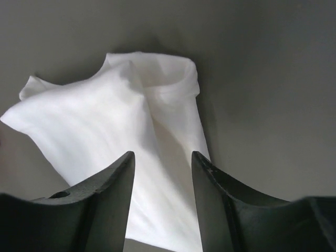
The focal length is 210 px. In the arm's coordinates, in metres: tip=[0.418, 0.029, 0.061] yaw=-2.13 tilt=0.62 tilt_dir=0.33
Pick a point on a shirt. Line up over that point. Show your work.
Shirt: pixel (121, 126)
Where the gripper would land: (182, 135)
Error right in the image ≈ -0.047 m
Error up in the image ≈ 0.006 m
Image right, in the arm's axes = (cos(yaw), sin(yaw)) = (cos(-2.13), sin(-2.13)) = (-0.531, -0.848)
Image up, in the arm's axes = (-sin(yaw), cos(yaw)) = (0.848, -0.531)
Move = error right × image right + error up × image up = -0.047 × (-0.531, -0.848) + 0.006 × (0.848, -0.531) = (0.030, 0.037) m
Target = tip + move = (0.418, 0.029) + (0.030, 0.037) = (0.448, 0.066) m
Length of the move = √(0.030² + 0.037²) = 0.048 m
Already lined up (within 0.02 m)? 0.048 ≥ 0.02, so no
